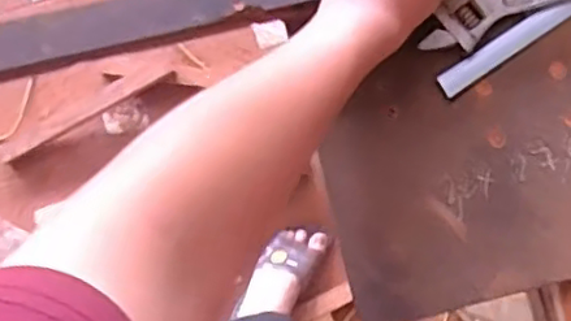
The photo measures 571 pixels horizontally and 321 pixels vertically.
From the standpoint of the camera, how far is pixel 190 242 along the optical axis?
0.276m

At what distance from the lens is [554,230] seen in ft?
1.601

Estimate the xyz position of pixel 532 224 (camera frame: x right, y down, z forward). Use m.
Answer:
(0.163, 0.042, 0.490)

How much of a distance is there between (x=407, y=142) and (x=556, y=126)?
10.3cm

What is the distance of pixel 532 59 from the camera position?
0.509 metres

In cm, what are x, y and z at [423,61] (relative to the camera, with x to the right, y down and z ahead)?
(9.3, -6.7, 50.3)

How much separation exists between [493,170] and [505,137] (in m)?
0.025

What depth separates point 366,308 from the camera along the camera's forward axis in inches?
19.16

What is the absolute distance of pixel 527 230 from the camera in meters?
0.489

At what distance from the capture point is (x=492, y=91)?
1.654 feet

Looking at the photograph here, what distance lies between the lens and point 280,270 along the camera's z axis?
4.181 feet

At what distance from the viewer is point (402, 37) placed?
45.8 cm

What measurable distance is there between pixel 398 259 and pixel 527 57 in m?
0.165

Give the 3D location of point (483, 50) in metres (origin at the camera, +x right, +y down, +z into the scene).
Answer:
(0.135, -0.075, 0.503)

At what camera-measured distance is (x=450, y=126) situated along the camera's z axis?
19.75 inches
